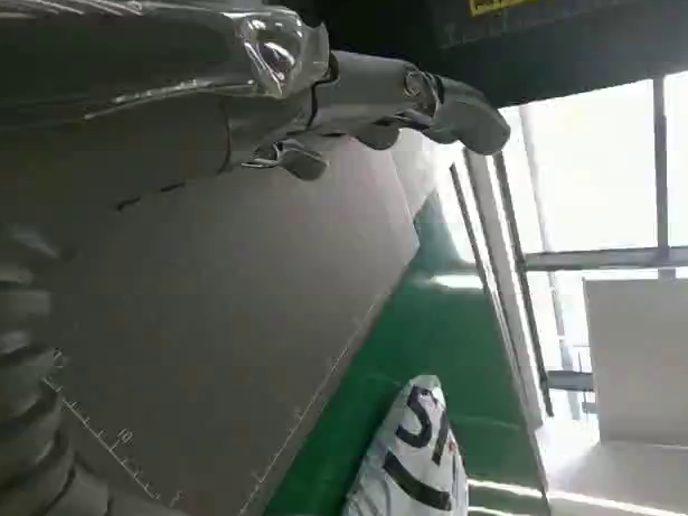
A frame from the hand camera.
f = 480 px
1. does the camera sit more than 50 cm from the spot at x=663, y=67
no
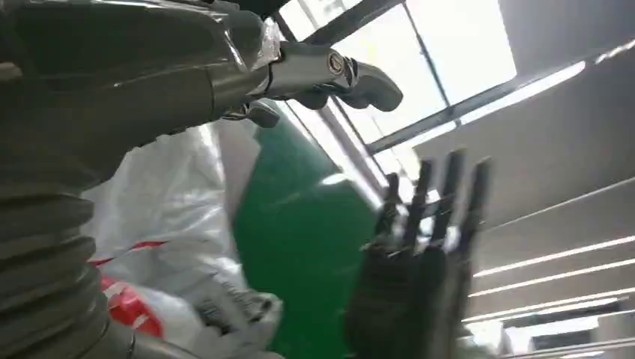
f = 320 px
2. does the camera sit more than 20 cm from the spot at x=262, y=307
yes
